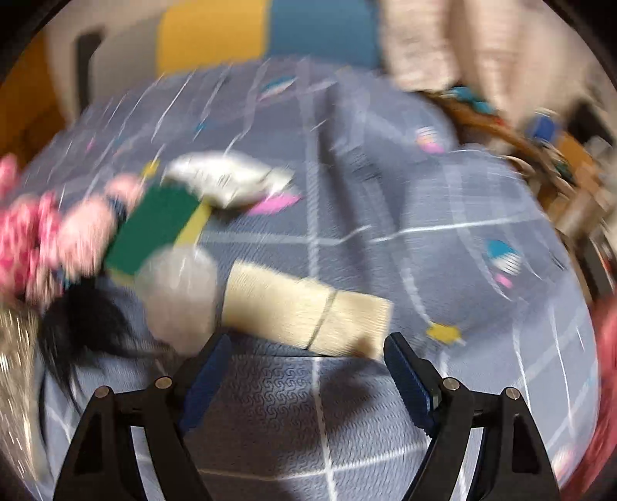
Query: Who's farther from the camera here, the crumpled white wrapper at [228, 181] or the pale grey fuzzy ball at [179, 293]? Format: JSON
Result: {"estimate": "crumpled white wrapper"}
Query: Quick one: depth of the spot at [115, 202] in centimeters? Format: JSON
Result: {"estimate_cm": 16.5}
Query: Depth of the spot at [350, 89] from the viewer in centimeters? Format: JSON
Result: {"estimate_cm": 30.9}
